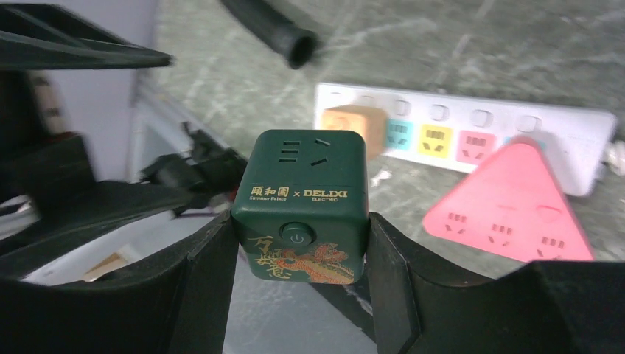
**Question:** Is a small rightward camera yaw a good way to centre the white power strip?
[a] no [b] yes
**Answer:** [b] yes

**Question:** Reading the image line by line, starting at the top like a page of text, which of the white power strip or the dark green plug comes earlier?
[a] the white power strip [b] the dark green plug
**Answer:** [a] the white power strip

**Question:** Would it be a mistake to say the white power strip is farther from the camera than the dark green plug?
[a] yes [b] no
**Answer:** [b] no

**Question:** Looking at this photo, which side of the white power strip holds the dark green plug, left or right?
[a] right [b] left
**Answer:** [b] left

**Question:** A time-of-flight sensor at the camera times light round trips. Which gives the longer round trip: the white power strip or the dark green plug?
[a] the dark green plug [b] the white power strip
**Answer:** [b] the white power strip

